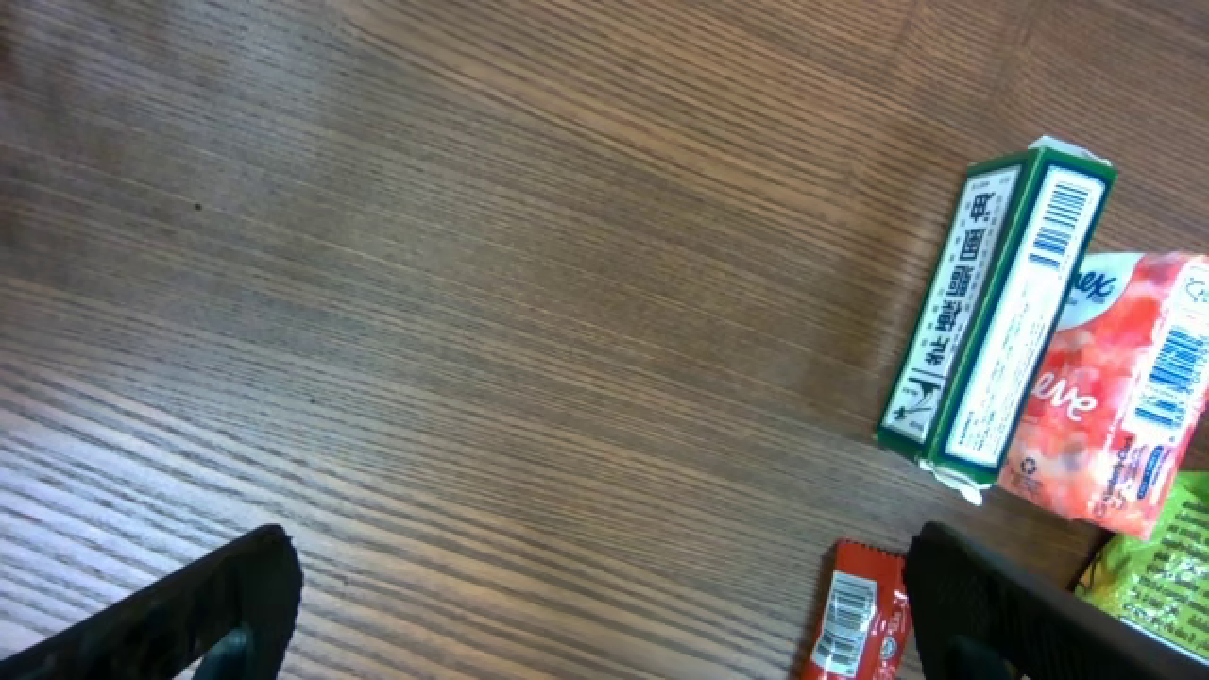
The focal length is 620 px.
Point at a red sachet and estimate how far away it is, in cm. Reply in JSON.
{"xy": [858, 645], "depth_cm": 20.3}
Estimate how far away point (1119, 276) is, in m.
0.164
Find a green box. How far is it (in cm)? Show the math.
Pixel: (1034, 191)
Endpoints: (925, 468), (1054, 141)
Size in the image = √((1054 − 925)² + (468 − 141)²) = 352 px
True size ≈ 9.6 cm
Depth = focal length × true size / size in the image = 620 × 9.6 / 352 = 16.9 cm
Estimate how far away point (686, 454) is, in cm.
20.0
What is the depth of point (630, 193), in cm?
18.9
